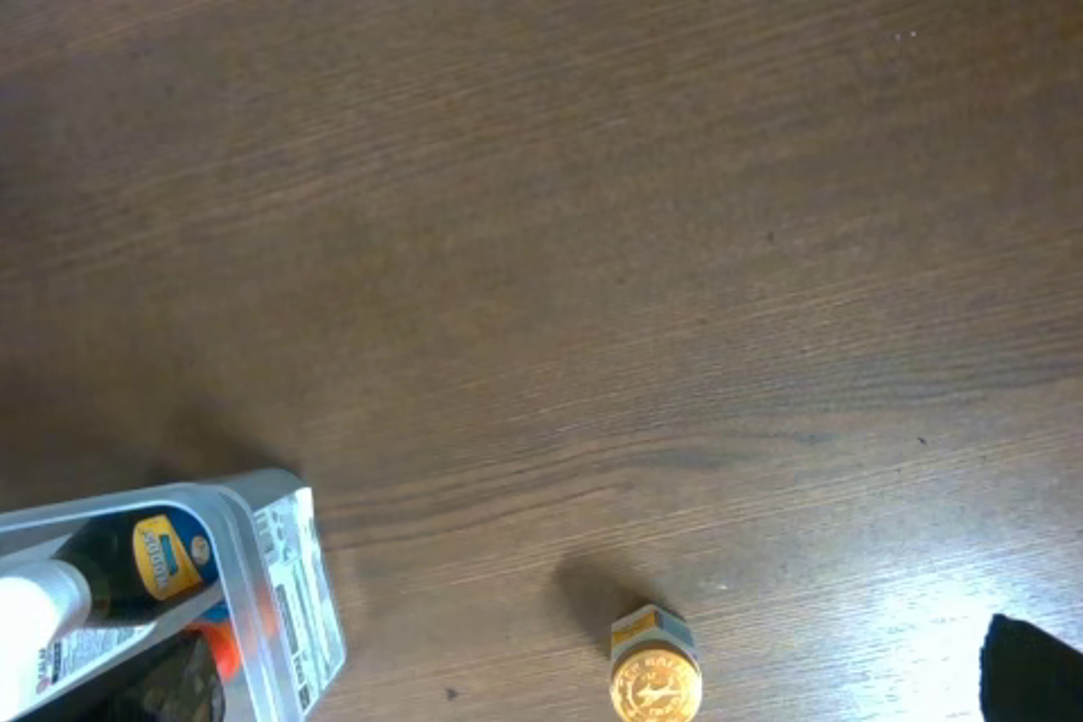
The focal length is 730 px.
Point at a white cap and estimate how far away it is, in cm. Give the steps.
Position in the image: (32, 605)
Endpoints: (13, 571), (52, 640)
Span in pixels = √((52 − 13)² + (640 − 571)²) = 79 px
Actual span ≈ 2.8 cm
Depth = focal length × actual span / span in pixels = 730 × 2.8 / 79 = 25.9 cm
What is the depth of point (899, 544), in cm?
35.3
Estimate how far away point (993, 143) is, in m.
0.333
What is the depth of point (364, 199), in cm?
35.2
